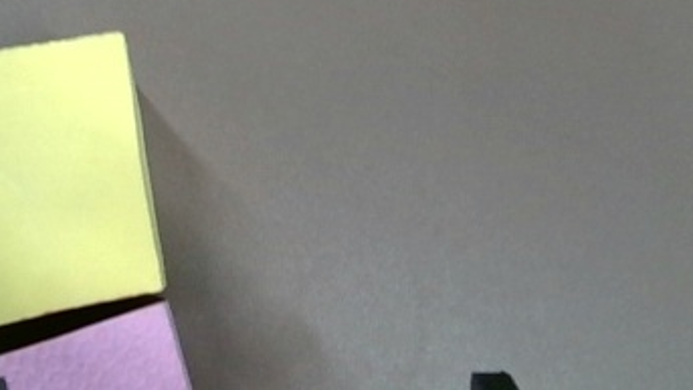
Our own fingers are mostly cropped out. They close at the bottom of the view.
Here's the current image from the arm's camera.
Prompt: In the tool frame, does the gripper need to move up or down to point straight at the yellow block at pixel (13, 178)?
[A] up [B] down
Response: [A]

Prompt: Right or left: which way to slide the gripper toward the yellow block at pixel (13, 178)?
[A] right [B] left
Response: [B]

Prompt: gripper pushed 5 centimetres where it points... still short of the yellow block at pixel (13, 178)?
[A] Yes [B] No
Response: [B]

